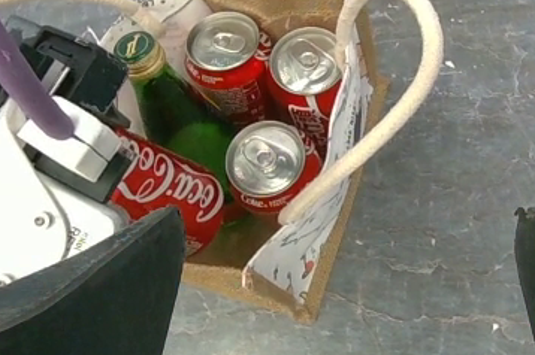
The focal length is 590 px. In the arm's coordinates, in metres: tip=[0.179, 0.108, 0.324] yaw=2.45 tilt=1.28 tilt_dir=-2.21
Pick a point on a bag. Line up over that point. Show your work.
Bag: pixel (262, 264)
Where the gripper would land: (413, 339)
Error right in the image ≈ -0.075 m
Error up in the image ≈ 0.028 m
Image right, in the arm's axes = (cos(yaw), sin(yaw)) = (cos(2.45), sin(2.45)) = (-0.770, 0.638)
Image up, in the arm's axes = (-sin(yaw), cos(yaw)) = (-0.638, -0.770)
Move = error right × image right + error up × image up = -0.075 × (-0.770, 0.638) + 0.028 × (-0.638, -0.770) = (0.040, -0.069) m
Target = tip + move = (0.179, 0.108) + (0.040, -0.069) = (0.219, 0.039) m
Distance to move = √(0.040² + (-0.069)²) = 0.080 m
Lined up already (within 0.02 m)? 0.080 ≥ 0.02, so no
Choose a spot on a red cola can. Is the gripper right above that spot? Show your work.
Red cola can: pixel (302, 69)
Where the gripper would land: (413, 339)
Error right in the image ≈ -0.064 m
Error up in the image ≈ 0.169 m
Image right, in the arm's axes = (cos(yaw), sin(yaw)) = (cos(2.45), sin(2.45)) = (-0.770, 0.638)
Image up, in the arm's axes = (-sin(yaw), cos(yaw)) = (-0.638, -0.770)
Move = error right × image right + error up × image up = -0.064 × (-0.770, 0.638) + 0.169 × (-0.638, -0.770) = (-0.059, -0.171) m
Target = tip + move = (0.179, 0.108) + (-0.059, -0.171) = (0.120, -0.063) m
Distance to move = √((-0.059)² + (-0.171)²) = 0.181 m
Lined up (within 0.02 m)? 0.181 ≥ 0.02, so no
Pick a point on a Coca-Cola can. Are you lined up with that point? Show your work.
Coca-Cola can: pixel (272, 160)
Where the gripper would land: (413, 339)
Error right in the image ≈ -0.081 m
Error up in the image ≈ 0.103 m
Image right, in the arm's axes = (cos(yaw), sin(yaw)) = (cos(2.45), sin(2.45)) = (-0.770, 0.638)
Image up, in the arm's axes = (-sin(yaw), cos(yaw)) = (-0.638, -0.770)
Move = error right × image right + error up × image up = -0.081 × (-0.770, 0.638) + 0.103 × (-0.638, -0.770) = (-0.003, -0.131) m
Target = tip + move = (0.179, 0.108) + (-0.003, -0.131) = (0.176, -0.023) m
Distance to move = √((-0.003)² + (-0.131)²) = 0.131 m
Lined up (within 0.02 m)? 0.131 ≥ 0.02, so no
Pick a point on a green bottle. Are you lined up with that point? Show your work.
Green bottle: pixel (180, 123)
Where the gripper would land: (413, 339)
Error right in the image ≈ -0.141 m
Error up in the image ≈ 0.127 m
Image right, in the arm's axes = (cos(yaw), sin(yaw)) = (cos(2.45), sin(2.45)) = (-0.770, 0.638)
Image up, in the arm's axes = (-sin(yaw), cos(yaw)) = (-0.638, -0.770)
Move = error right × image right + error up × image up = -0.141 × (-0.770, 0.638) + 0.127 × (-0.638, -0.770) = (0.028, -0.188) m
Target = tip + move = (0.179, 0.108) + (0.028, -0.188) = (0.207, -0.080) m
Distance to move = √(0.028² + (-0.188)²) = 0.190 m
Lined up (within 0.02 m)? 0.190 ≥ 0.02, so no
